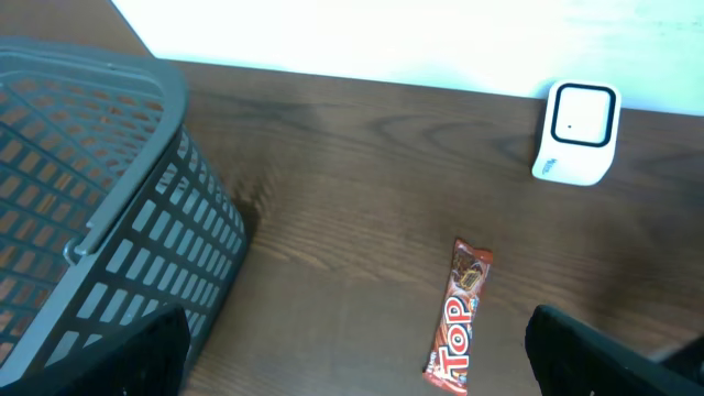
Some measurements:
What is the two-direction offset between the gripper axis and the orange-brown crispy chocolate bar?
Roughly 4.3 inches to the right and 11.2 inches down.

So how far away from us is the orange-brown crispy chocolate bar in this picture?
Close to 16.5 inches.

